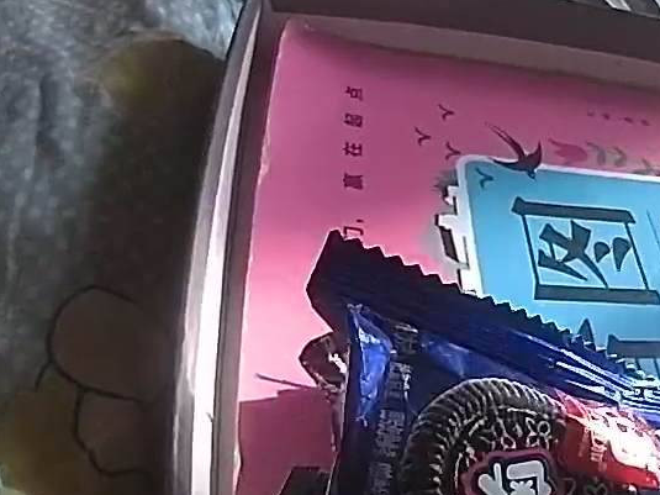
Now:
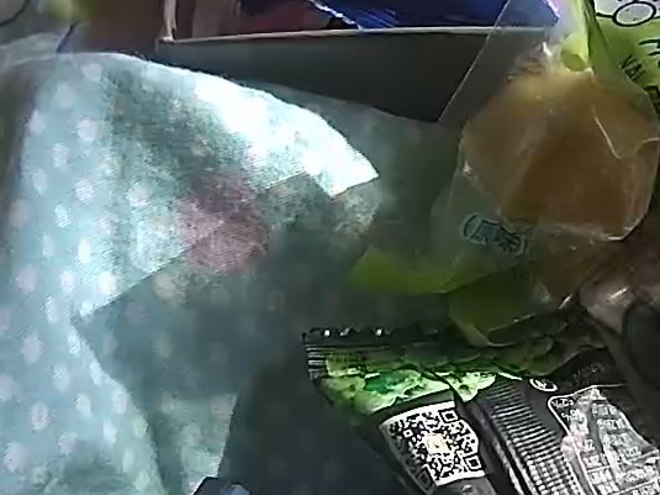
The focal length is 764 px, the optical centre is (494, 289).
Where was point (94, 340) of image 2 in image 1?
out of view
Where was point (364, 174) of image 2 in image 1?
out of view
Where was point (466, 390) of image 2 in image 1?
out of view
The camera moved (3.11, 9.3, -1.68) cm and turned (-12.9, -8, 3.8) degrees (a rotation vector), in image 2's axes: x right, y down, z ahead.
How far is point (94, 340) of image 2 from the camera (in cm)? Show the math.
Match in image 1: out of view, so can't triangulate
Depth ~ 10.5 cm
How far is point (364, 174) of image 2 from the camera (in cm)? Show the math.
Match in image 1: out of view, so can't triangulate
Depth ~ 12.4 cm
